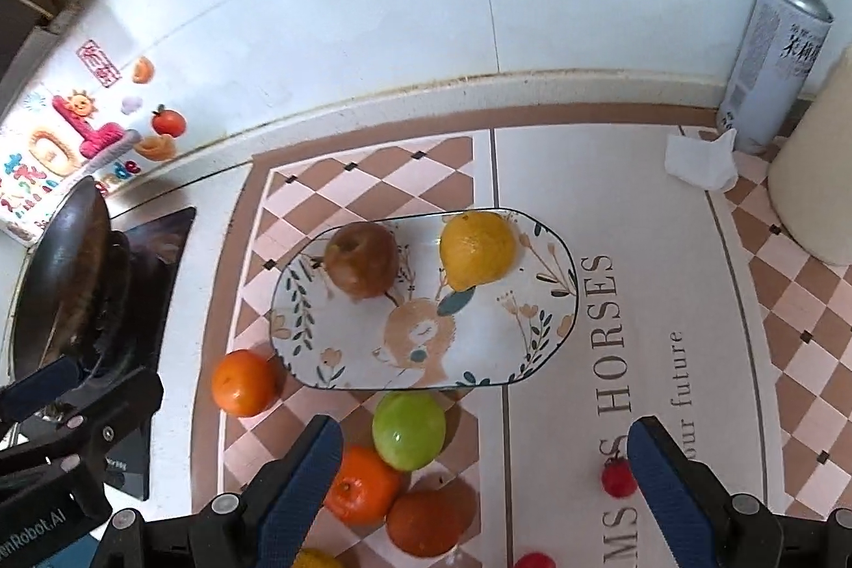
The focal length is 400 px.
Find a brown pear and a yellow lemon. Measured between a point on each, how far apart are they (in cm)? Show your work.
Brown pear: pixel (361, 258), depth ≈ 31.5 cm
Yellow lemon: pixel (478, 249), depth ≈ 30.5 cm
Offset across the image ≈ 9.5 cm
Depth offset = 31.5 - 30.5 = 1.0 cm
Straight-line distance = √(offset across the image² + depth offset²) = √(9.5² + 1.0²) = 9.6 cm
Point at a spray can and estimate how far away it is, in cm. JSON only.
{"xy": [776, 59], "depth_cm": 25.7}
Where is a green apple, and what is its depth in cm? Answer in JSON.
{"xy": [409, 431], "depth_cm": 27.6}
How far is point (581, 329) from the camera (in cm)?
33.8
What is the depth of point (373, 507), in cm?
26.7
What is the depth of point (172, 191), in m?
0.490
